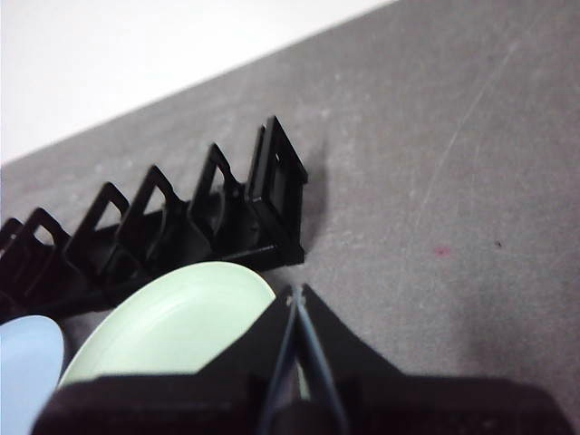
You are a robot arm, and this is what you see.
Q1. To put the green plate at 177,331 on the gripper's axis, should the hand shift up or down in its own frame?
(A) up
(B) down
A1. (B)

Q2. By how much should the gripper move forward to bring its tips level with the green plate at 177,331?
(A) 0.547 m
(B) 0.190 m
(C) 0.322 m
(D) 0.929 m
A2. (B)

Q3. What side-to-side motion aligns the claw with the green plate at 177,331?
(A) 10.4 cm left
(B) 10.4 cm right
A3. (A)

